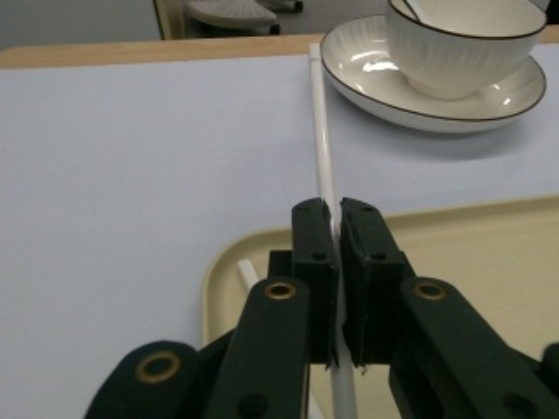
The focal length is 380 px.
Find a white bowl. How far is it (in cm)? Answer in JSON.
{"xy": [456, 54], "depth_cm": 25.1}
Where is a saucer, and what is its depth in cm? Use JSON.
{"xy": [365, 77], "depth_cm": 32.9}
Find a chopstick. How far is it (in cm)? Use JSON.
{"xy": [341, 370], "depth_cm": 8.5}
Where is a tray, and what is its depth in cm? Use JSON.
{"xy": [551, 261], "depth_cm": 20.7}
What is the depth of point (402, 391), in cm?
7.0
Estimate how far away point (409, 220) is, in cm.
21.2
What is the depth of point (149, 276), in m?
0.194
